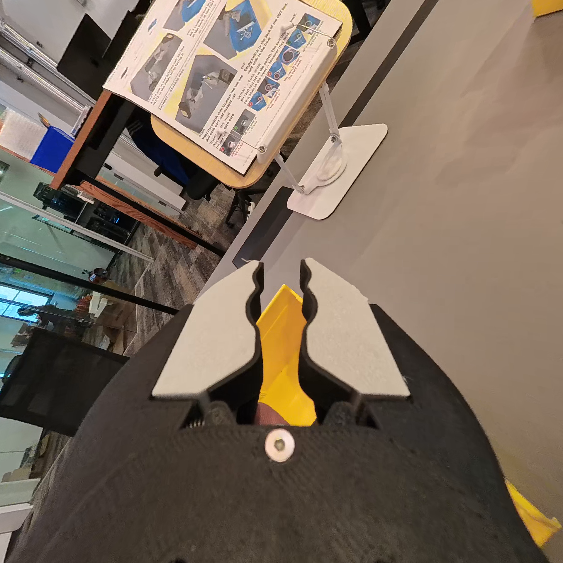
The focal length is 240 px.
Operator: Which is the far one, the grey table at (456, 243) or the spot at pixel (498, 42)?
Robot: the spot at pixel (498, 42)
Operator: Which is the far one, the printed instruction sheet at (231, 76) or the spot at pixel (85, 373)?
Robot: the spot at pixel (85, 373)
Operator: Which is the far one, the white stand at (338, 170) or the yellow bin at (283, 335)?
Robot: the white stand
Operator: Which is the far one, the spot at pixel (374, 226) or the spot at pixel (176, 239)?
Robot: the spot at pixel (176, 239)
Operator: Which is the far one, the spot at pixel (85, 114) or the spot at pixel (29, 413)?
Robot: the spot at pixel (85, 114)
